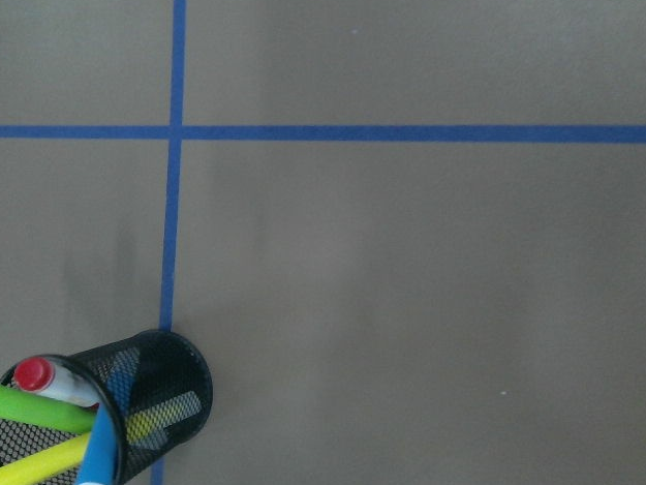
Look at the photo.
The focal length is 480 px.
what is distance of the point at [124, 280] to the camera
A rough figure will do. Tell me briefly. -> Around 343mm.
From the camera, how far is the point at [16, 359]? A rough figure will do. Answer in a sentence. -> Its depth is about 371mm.
Assess if the point at [201, 298] is at a larger distance from the camera than the point at [640, 347]. -> Yes
What is the depth value of the point at [457, 452]? A rough figure will do. Tell me briefly. -> Roughly 283mm.
Guess how far the point at [335, 461] is from the lens. A rough figure will do. Tell me briefly. -> Looks like 304mm.
Checking: how far is the point at [201, 298] from the point at [335, 461]? A rough figure will do. Tell me briefly. -> About 138mm, straight-line.
Estimate the distance from the camera to the point at [30, 435]. A rough figure will do. Tell me briefly. -> 267mm, roughly.
